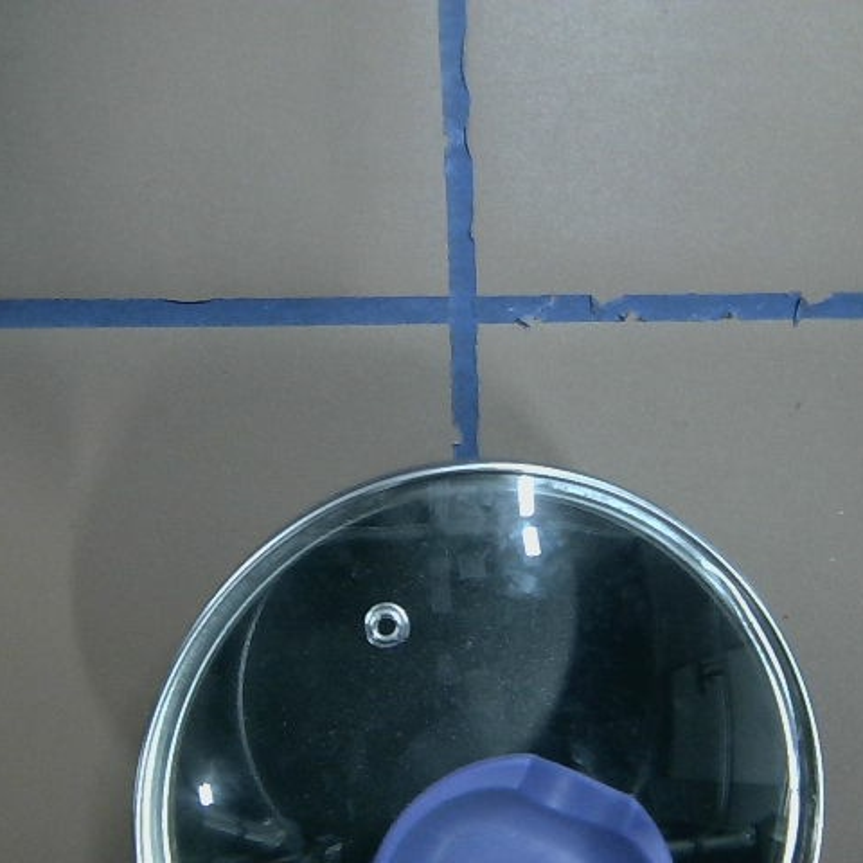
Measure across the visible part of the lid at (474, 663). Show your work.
Actual size ≈ 17.3 cm
Edges: (177, 663), (791, 663)
Size in pixels = 791 - 177 = 614 px
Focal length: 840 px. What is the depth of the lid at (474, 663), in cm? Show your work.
Distance from the camera = focal length × actual size / size in pixels = 840 × 17.3 / 614 = 23.7 cm
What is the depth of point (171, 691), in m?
0.23
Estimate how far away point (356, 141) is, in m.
0.29
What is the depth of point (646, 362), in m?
0.30
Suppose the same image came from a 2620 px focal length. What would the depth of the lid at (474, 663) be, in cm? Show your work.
Distance from the camera = focal length × actual size / size in pixels = 2620 × 17.3 / 614 = 73.8 cm
